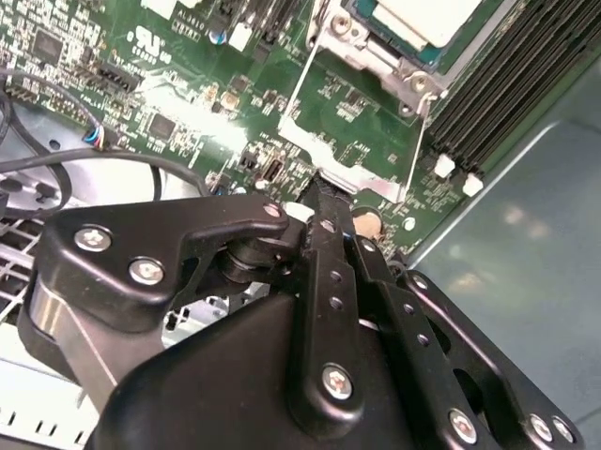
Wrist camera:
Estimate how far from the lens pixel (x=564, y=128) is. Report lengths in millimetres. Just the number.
178
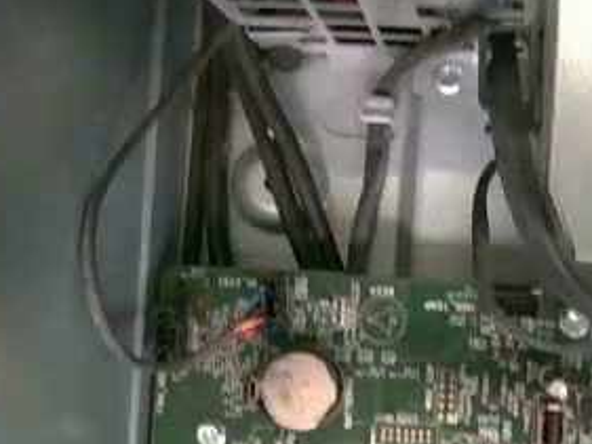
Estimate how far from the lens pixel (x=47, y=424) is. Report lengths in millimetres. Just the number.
182
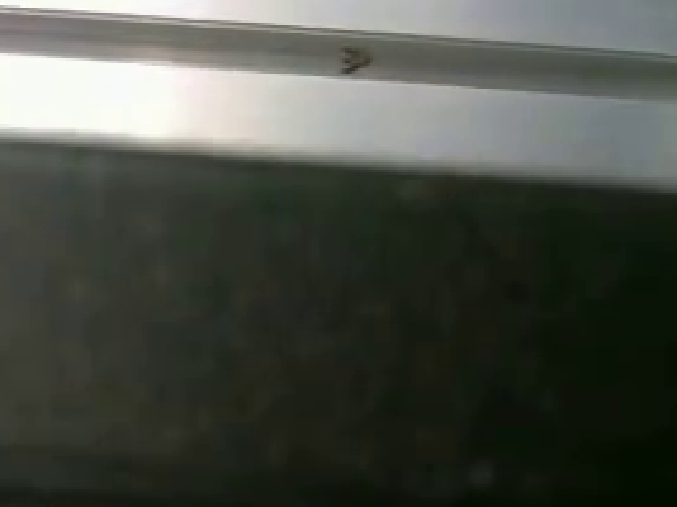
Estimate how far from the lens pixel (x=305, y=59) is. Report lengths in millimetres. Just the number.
213
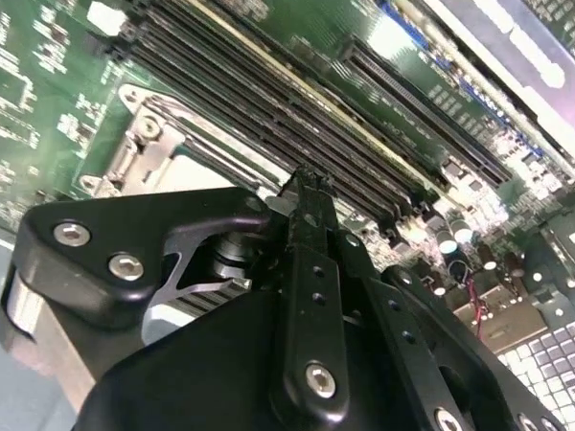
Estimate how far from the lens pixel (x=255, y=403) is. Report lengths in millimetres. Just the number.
61
